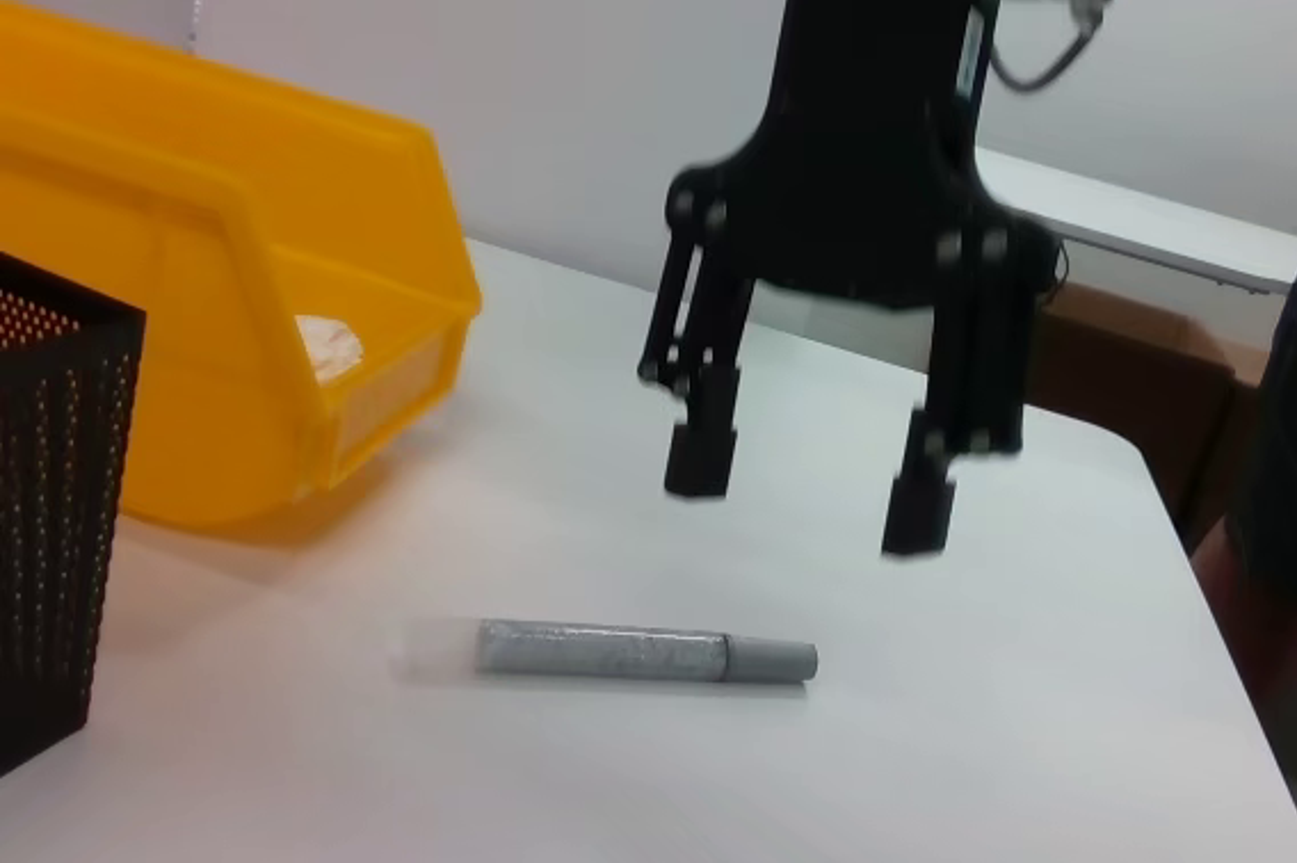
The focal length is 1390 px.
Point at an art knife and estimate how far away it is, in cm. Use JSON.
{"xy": [645, 649], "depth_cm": 42.1}
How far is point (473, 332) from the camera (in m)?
0.675
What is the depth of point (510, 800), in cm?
35.5
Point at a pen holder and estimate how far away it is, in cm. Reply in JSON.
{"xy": [58, 523], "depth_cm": 30.3}
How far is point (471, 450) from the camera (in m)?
0.546
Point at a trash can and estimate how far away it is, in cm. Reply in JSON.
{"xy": [208, 293], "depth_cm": 40.1}
